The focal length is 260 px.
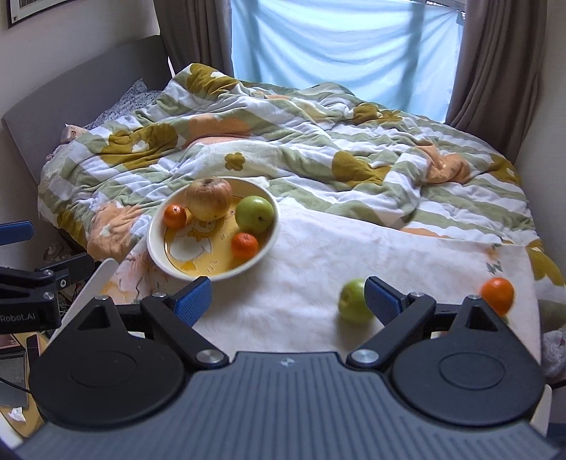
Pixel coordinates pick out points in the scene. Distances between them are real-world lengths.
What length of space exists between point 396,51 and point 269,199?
1259 mm

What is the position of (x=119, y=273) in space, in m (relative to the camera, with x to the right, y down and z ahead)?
(-0.242, 0.082, 0.323)

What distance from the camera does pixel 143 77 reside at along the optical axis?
1.186 meters

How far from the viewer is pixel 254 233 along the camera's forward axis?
35.3cm

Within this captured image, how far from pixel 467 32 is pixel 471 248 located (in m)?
1.128

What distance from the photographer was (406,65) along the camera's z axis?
1.130 m

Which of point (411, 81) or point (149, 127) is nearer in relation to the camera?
point (149, 127)

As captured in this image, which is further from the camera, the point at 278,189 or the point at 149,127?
the point at 149,127

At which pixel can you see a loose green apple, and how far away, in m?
(352, 301), 0.269 m

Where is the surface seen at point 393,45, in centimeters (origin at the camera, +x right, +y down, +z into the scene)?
(56.6, -89.8, 108.3)

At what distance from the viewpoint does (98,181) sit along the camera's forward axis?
2.457 ft

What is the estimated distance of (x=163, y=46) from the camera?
49.29 inches

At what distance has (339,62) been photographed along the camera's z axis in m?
1.252

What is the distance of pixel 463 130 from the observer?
3.606 feet

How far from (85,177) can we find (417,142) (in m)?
1.211

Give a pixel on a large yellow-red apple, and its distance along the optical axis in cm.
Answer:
[209, 199], 35.2 cm

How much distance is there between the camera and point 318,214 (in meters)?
0.424

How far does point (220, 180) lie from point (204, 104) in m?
0.758

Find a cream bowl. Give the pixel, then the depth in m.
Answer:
[156,247], 0.336 m

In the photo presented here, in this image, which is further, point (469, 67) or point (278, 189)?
point (469, 67)

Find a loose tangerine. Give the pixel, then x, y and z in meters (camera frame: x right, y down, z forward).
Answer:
(497, 290), at (0.278, 0.096, 0.253)
